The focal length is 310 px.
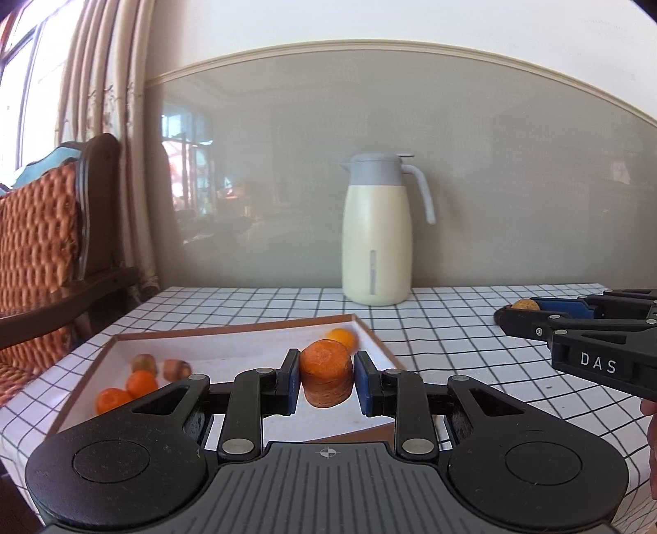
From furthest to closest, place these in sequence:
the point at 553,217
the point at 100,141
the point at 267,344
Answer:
the point at 553,217
the point at 100,141
the point at 267,344

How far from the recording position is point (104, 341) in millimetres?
412

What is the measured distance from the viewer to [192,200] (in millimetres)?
680

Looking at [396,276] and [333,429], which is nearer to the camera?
[333,429]

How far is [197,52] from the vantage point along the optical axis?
58.2 cm

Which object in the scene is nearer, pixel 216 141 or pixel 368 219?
pixel 368 219

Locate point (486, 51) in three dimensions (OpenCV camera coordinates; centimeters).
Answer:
(38.4, -56.1, 50.9)

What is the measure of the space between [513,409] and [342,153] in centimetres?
63.9

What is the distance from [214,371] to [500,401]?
1.126ft

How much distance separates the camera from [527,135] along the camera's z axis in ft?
1.849

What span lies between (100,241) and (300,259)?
48.6 cm

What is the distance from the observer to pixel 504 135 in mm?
573

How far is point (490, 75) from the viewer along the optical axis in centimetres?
53.1

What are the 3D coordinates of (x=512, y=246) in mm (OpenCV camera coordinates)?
(446, -89, 643)

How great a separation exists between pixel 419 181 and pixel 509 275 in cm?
35.9

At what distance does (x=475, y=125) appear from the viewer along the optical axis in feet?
1.887

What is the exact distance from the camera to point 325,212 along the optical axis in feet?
2.179

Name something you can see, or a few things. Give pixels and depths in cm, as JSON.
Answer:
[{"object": "carrot chunk", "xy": [327, 376], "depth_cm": 13.0}, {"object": "wall panel", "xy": [513, 164], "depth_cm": 58.9}]
